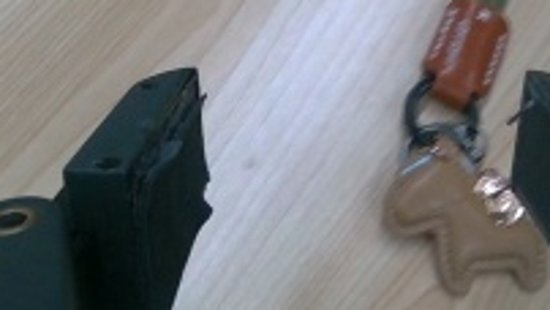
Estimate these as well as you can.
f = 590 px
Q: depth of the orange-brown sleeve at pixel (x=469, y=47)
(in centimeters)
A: Its depth is about 20.1 cm.
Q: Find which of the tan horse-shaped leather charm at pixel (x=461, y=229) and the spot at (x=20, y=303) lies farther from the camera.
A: the tan horse-shaped leather charm at pixel (x=461, y=229)
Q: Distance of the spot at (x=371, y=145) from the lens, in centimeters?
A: 20.4 cm.
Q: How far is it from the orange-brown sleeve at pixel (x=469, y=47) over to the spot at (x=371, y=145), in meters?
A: Straight line: 0.049 m.
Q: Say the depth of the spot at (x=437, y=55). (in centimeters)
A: Close to 20.2 cm.
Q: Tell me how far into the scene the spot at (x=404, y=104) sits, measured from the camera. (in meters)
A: That's 0.201 m.
